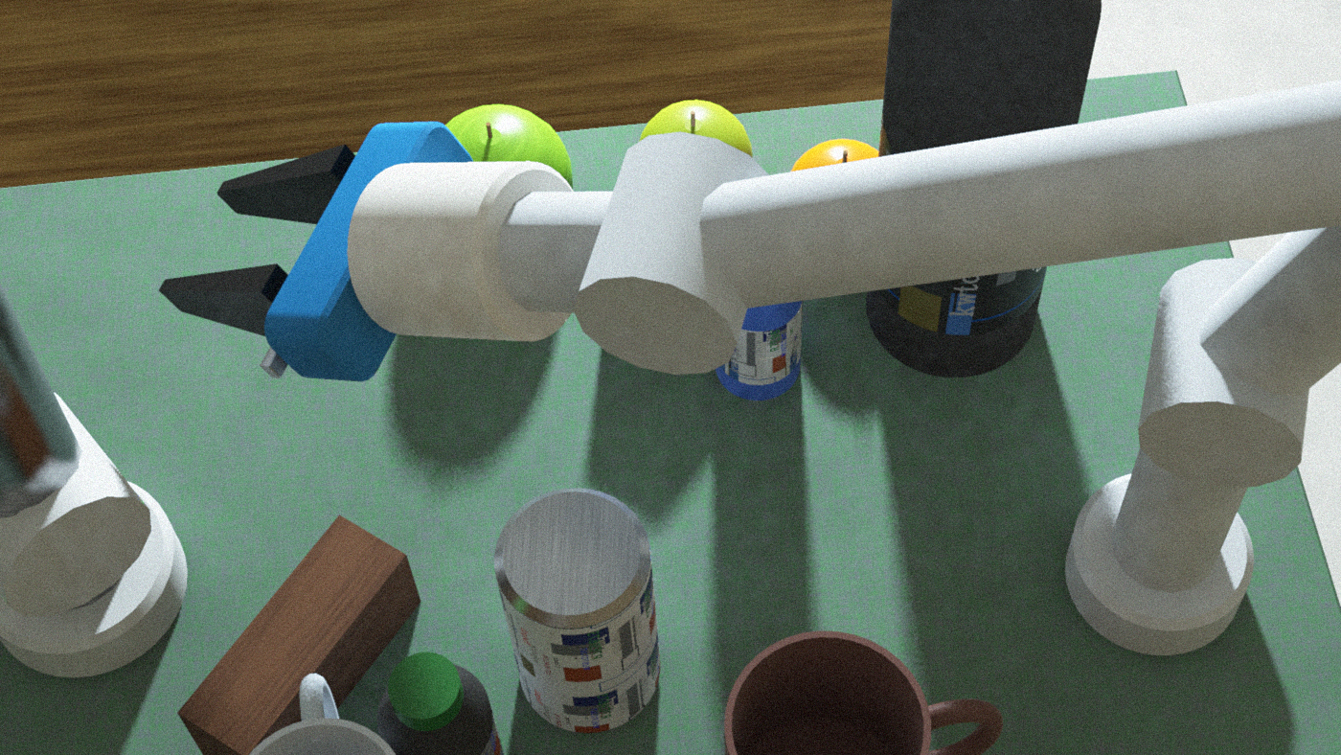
is the mug located at (843, 703) more distant from the lens than pixel (619, 255)
Yes or no?
yes
I want to know how far pixel (589, 303) is from the camera.
Estimated at 76.1 centimeters.
Let me know whether the bottle located at (436, 710) is farther from the camera than 200 centimeters. Yes or no?
no
Under 200 centimeters from the camera, pixel (653, 525)? Yes or no?
yes
What distance separates the can located at (579, 608) from the bottle located at (436, 710)?
Roughly 7.2 centimeters.
Is pixel (666, 214) farther from the camera than pixel (919, 138), or is it the other way around?
Farther: pixel (919, 138)
Is the separation between the can located at (579, 608) and the camera under 40 centimeters? Yes or no?
no
